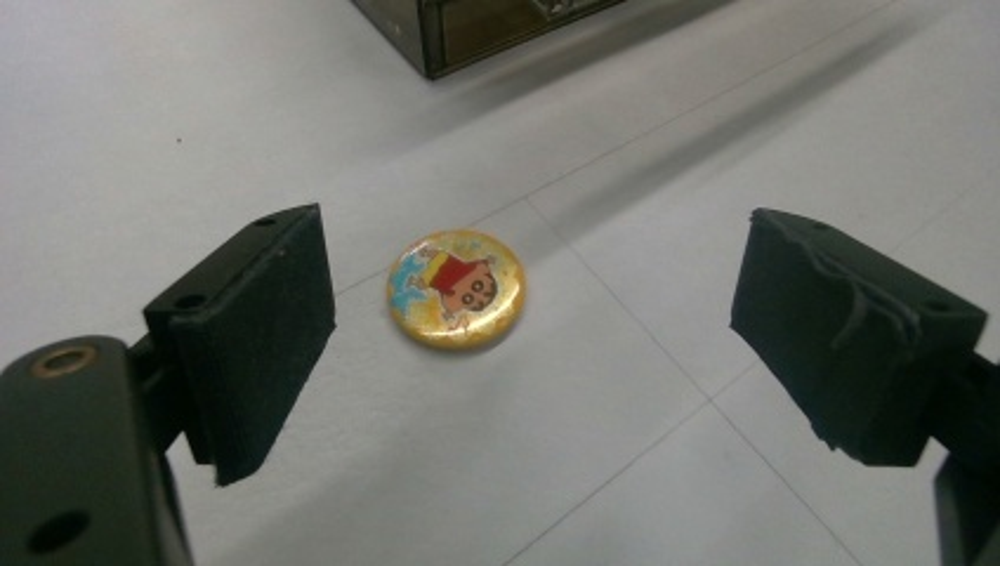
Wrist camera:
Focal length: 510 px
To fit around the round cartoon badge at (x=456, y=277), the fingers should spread 43 mm.
